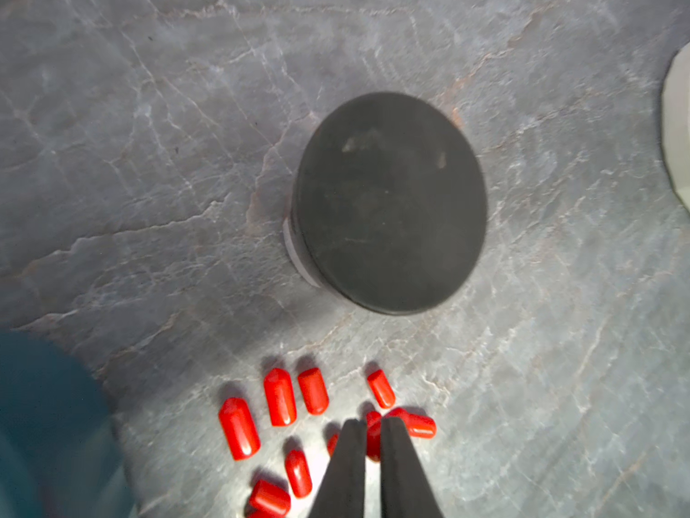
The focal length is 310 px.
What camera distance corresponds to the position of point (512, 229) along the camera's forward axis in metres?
0.186

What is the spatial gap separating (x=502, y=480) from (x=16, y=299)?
0.818ft

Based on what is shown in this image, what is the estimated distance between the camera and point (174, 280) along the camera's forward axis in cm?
13.6

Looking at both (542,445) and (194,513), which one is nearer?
(194,513)

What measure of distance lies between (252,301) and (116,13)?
0.124 meters

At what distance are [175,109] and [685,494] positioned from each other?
43.1 cm

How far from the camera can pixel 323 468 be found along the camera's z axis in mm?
73

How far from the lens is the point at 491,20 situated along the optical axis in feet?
0.610

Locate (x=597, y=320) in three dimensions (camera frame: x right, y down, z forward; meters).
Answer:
(0.178, 0.041, 0.204)

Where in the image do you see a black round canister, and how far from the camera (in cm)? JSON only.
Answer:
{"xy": [389, 203], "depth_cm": 9.8}

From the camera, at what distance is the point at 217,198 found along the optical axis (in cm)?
14.1

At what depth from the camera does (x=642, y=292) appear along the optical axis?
8.62 inches

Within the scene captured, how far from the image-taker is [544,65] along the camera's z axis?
19.7 cm

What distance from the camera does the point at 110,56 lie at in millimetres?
132

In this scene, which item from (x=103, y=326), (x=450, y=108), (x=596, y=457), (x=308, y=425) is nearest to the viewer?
(x=103, y=326)

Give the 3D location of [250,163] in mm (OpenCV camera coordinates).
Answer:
(-43, -41, 145)

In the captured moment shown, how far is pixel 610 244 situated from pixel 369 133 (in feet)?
0.717
